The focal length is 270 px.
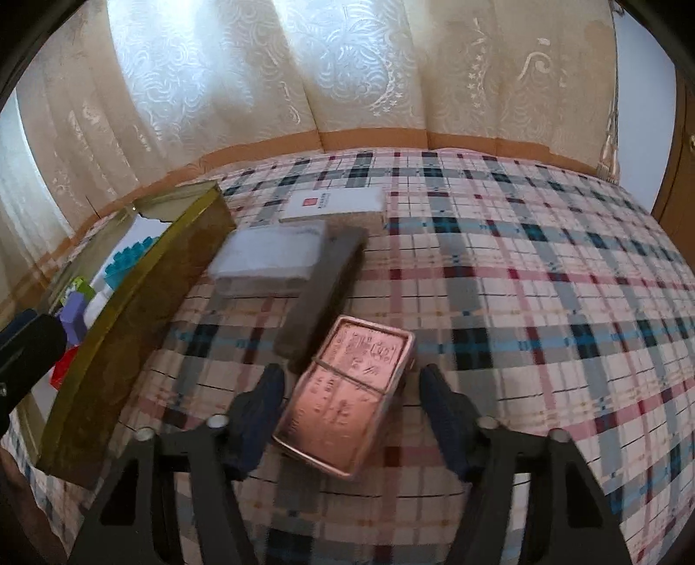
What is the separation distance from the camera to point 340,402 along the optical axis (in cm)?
10.6

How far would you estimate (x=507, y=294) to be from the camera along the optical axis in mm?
150

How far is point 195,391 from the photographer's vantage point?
0.435 ft

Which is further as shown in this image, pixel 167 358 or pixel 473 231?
pixel 473 231

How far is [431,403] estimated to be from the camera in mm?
94

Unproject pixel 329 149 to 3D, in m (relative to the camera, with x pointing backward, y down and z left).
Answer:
(-0.342, -0.216, 0.031)

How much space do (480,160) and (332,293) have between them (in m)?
0.29

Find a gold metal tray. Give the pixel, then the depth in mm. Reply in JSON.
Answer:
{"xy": [130, 330], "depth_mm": 136}

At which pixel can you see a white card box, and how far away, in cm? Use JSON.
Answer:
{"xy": [335, 202], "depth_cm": 19.4}

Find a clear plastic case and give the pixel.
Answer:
[269, 256]

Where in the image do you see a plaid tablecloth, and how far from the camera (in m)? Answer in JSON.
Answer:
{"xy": [543, 278], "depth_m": 0.155}

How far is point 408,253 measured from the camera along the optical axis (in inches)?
7.24

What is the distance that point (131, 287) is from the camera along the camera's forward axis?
5.30 inches

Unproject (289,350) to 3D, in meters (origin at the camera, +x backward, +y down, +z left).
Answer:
(-0.120, 0.024, 0.028)

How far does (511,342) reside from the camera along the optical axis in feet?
0.42

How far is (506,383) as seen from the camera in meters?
0.12

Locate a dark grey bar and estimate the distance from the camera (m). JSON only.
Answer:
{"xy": [323, 295], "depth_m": 0.136}

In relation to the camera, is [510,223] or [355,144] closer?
[510,223]

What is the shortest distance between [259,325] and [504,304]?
154mm

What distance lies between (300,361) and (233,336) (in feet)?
0.20

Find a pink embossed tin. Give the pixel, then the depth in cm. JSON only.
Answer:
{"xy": [347, 393], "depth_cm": 10.9}

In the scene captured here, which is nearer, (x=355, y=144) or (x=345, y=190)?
(x=345, y=190)

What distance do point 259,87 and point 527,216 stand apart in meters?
0.36
